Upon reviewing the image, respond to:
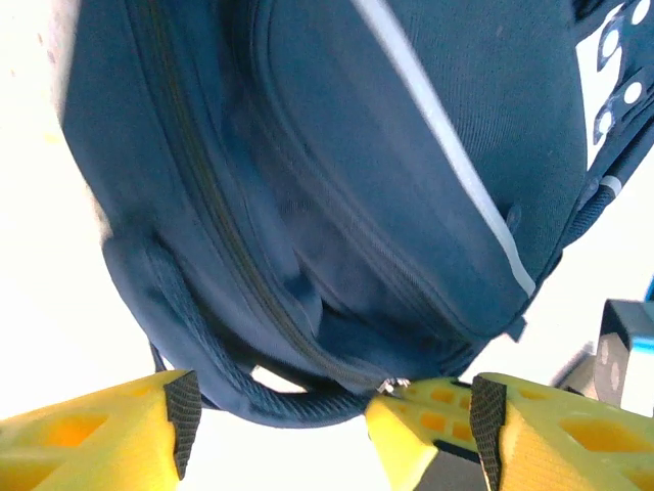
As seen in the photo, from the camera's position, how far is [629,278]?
63.7cm

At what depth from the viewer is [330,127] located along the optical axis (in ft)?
0.474

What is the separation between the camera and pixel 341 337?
17.4 cm

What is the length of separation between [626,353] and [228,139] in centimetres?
15.1

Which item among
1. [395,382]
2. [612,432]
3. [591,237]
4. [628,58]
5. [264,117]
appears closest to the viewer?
[612,432]

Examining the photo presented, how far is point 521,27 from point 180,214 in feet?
0.616

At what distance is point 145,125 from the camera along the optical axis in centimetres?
12.4

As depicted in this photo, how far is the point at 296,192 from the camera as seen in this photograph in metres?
0.151

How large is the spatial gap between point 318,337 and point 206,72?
0.104 meters

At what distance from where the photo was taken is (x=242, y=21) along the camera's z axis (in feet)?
0.405

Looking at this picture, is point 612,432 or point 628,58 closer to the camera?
point 612,432

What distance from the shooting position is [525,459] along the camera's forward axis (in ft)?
0.223

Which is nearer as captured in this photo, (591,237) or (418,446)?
(418,446)

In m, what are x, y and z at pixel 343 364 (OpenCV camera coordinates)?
(0.007, 0.049, 0.165)

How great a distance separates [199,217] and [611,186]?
34.9 centimetres

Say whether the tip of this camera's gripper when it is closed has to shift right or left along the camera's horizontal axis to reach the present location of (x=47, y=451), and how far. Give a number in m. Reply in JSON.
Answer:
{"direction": "left", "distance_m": 0.043}

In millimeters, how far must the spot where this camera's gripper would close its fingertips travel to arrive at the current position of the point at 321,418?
94

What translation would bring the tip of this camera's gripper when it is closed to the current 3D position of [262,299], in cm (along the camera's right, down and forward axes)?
(-2.4, -1.5, 4.9)

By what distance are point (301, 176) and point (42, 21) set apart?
0.105 metres

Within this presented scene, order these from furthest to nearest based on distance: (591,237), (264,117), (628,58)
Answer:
(591,237), (628,58), (264,117)

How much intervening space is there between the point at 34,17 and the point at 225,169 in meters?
0.089

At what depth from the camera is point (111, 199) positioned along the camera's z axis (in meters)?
0.139

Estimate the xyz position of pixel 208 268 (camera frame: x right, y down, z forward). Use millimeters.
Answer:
(-41, 8, 139)

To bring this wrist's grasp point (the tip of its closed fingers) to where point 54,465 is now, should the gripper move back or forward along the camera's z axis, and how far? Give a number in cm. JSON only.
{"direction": "back", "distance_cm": 3.6}

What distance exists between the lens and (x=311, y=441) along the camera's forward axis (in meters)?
0.265

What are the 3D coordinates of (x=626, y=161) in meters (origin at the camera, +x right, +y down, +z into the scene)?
(0.255, -0.071, 0.335)

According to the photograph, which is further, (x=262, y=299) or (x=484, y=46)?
(x=484, y=46)
